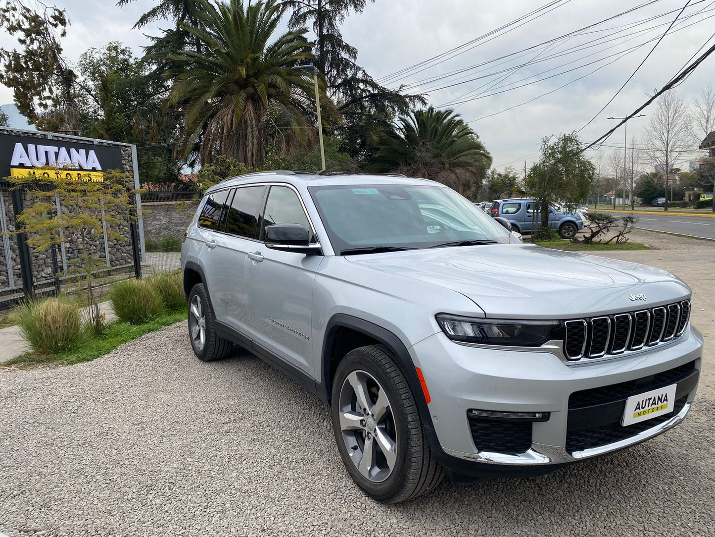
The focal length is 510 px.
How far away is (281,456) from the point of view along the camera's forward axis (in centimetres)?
334

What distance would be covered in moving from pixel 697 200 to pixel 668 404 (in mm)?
66961

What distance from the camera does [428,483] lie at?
253 centimetres

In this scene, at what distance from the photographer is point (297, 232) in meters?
3.17

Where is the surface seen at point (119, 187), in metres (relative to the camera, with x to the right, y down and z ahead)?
(-3.78, -1.28, 8.08)

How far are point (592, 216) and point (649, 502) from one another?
17.2 metres

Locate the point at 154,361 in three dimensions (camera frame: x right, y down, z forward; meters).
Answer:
(-2.24, 1.02, 5.61)

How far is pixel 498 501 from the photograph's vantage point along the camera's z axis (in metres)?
2.80

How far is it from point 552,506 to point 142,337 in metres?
5.51

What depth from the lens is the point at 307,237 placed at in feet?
10.5

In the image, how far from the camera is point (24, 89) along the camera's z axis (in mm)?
26953

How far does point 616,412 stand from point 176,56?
22.4m

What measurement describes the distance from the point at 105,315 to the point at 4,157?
221 inches

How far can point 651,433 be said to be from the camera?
2.50 m

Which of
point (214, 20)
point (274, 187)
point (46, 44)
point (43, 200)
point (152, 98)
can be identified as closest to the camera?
point (274, 187)

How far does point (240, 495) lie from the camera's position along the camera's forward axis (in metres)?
2.91

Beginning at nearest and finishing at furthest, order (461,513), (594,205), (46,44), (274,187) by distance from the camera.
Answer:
(461,513), (274,187), (46,44), (594,205)

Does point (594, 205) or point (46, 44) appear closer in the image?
point (46, 44)

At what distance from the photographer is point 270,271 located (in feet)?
12.3

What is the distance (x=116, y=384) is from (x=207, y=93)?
18.2 metres

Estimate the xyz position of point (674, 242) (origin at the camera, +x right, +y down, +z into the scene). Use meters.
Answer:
(11.47, -0.92, 18.45)

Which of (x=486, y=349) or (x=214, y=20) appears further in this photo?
(x=214, y=20)

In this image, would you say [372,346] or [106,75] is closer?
[372,346]
